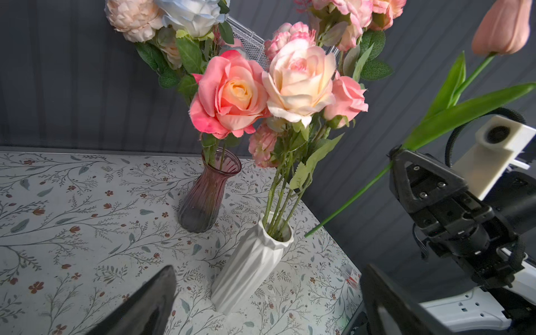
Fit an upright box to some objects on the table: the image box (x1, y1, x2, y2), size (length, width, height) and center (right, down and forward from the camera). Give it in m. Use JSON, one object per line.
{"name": "white ceramic vase", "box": [211, 214, 294, 315], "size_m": [0.071, 0.037, 0.228], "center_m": [-0.054, 0.199, 0.364]}

